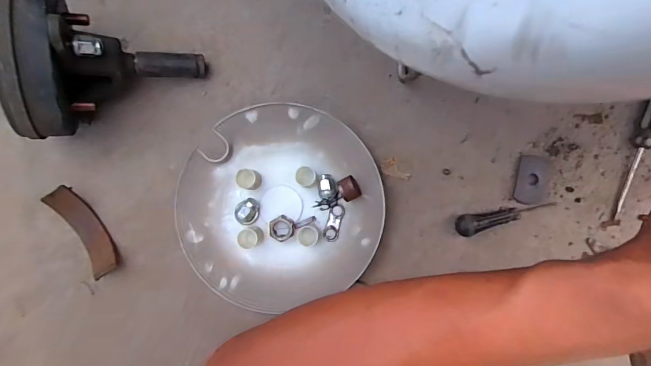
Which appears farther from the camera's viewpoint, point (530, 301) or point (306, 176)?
point (306, 176)

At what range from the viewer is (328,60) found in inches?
20.67

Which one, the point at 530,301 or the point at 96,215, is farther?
the point at 96,215

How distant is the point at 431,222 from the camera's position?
0.52 m

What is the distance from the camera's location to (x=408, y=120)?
20.64 inches

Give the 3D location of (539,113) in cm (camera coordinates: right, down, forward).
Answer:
(26.7, -8.7, 52.3)

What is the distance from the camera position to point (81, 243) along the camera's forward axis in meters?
0.51

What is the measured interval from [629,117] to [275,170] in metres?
0.44

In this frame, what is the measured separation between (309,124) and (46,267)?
38.6 cm

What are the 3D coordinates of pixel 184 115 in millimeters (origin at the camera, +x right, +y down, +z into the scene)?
(-182, -87, 537)

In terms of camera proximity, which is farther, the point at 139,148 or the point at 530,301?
the point at 139,148

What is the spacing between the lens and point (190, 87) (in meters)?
0.53

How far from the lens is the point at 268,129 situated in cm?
52.2

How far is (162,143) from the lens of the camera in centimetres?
53.9

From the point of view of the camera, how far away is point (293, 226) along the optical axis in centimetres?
51.3

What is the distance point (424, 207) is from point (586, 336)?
317 mm

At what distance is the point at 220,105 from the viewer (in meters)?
0.54

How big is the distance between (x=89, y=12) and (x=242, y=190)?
1.012 ft

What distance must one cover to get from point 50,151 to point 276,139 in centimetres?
29.6

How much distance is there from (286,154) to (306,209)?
0.07 metres

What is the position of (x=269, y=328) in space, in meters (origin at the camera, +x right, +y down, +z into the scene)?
(-0.037, 0.097, 0.275)
